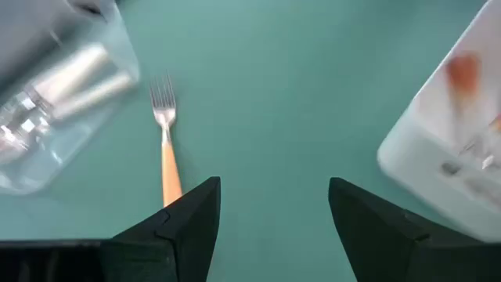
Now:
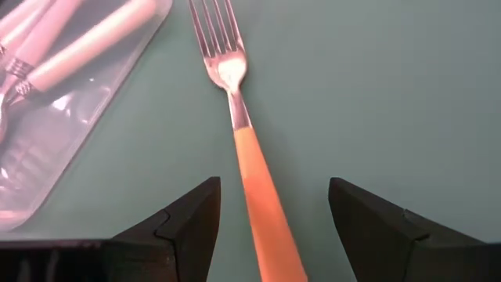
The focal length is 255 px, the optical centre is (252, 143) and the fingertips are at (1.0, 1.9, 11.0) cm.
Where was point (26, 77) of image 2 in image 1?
[49, 113]
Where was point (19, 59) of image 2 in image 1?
[47, 103]
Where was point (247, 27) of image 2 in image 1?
[180, 94]
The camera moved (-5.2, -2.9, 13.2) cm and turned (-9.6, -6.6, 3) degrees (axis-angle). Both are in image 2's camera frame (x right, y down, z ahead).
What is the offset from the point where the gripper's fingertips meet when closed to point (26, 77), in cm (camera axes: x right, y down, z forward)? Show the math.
In image 1: (49, 113)
Lens distortion: small
Without the rotation = (49, 113) rotated by (9.6, 6.6, -3) degrees = (86, 82)
Shift in x = 86 - 26 = 60 px
Pixels from centre = 86 - 252 = -166 px
Depth = (focal length × move right - pixels from centre × move ahead) / shift = (255 × (-5.2) - (-166) × 13.2) / 60 = (-1326 - (-2191.2)) / 60 = 865.2 / 60 = 14.4 cm
Right of the camera ≈ -13.0 cm
Down from the camera ≈ -3.7 cm
Offset = (right, down, depth) - fingertips = (-13.0, -3.7, 14.4) - (1.0, 1.9, 11.0) = (-14.0, -5.6, 3.4) cm
If I closed now, would that point be between the fingertips? no
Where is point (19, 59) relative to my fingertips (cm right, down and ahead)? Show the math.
In image 1: (47, 103)
Lens distortion: small
Without the rotation = (47, 103) rotated by (9.6, 6.6, -3) degrees = (83, 73)
Shift in x = 83 - 19 = 64 px
Pixels from centre = 83 - 252 = -169 px
Depth = (focal length × move right - pixels from centre × move ahead) / shift = (255 × (-5.2) - (-169) × 13.2) / 64 = (-1326 - (-2230.8)) / 64 = 904.8 / 64 = 14.1 cm
Right of the camera ≈ -13.1 cm
Down from the camera ≈ -4.7 cm
Offset = (right, down, depth) - fingertips = (-13.1, -4.7, 14.1) - (1.0, 1.9, 11.0) = (-14.1, -6.6, 3.1) cm
If I closed now, would that point be between the fingertips? no
